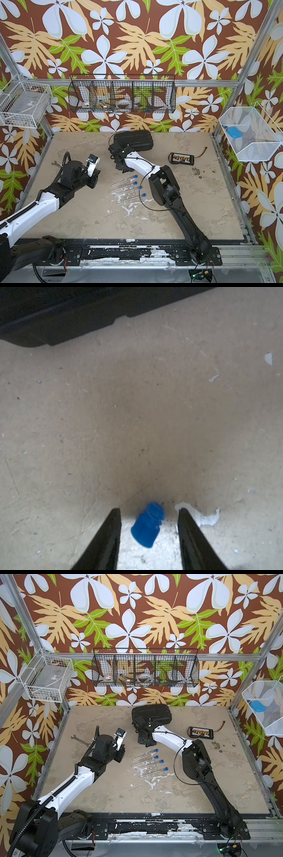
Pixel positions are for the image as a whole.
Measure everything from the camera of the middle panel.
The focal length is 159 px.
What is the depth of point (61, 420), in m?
0.109
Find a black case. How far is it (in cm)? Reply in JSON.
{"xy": [46, 316], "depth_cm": 7.5}
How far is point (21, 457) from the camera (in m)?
0.110
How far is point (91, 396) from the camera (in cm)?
10.7
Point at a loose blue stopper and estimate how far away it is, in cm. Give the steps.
Pixel: (144, 529)
Edge pixels: (137, 518), (159, 528)
Apparent span = √((159 − 137)² + (528 − 518)²) = 24 px
Real span ≈ 1.5 cm
Depth = focal length × real span / apparent span = 159 × 1.5 / 24 = 9.9 cm
